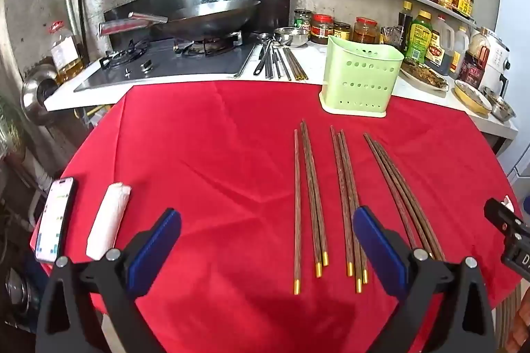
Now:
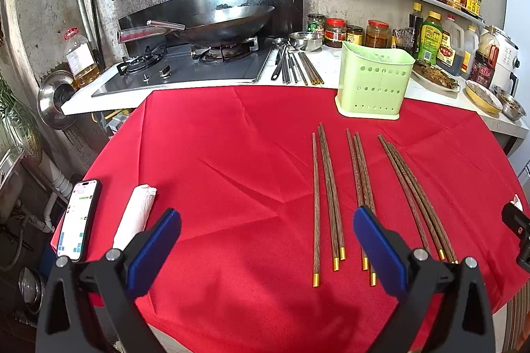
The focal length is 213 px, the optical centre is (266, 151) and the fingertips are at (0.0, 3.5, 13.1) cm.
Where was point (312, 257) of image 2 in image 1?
[292, 262]
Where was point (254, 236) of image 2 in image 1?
[231, 239]
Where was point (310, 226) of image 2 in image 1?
[290, 229]
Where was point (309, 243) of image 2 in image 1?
[289, 247]
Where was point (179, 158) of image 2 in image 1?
[155, 156]
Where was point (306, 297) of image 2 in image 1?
[287, 304]
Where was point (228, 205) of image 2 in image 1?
[204, 206]
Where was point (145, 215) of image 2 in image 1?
[119, 215]
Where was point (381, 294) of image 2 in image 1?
[368, 301]
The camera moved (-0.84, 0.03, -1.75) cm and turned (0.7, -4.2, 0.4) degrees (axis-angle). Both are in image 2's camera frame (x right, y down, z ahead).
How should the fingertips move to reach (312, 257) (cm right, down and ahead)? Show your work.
Match in image 1: (292, 262)
Lens distortion: too large to triangulate
Depth ~ 22.2 cm
Right of the camera ~ 5.4 cm
Down from the camera ~ 12.4 cm
Offset = (right, down, depth) - fingertips = (5.4, 12.4, 22.2) - (0.0, 3.5, 13.1) = (5.4, 8.9, 9.1) cm
Between the fingers? no
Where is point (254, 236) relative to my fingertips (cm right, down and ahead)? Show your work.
Match in image 1: (231, 239)
Lens distortion: small
With the camera's turn undone = (231, 239) rotated by (-0.7, 4.2, -0.4) degrees = (247, 241)
Parallax in x = 247 - 254 = -7 px, too small to triangulate
Depth ~ 24.7 cm
Right of the camera ~ -1.4 cm
Down from the camera ~ 10.5 cm
Offset = (right, down, depth) - fingertips = (-1.4, 10.5, 24.7) - (0.0, 3.5, 13.1) = (-1.4, 7.0, 11.6) cm
Between the fingers? no
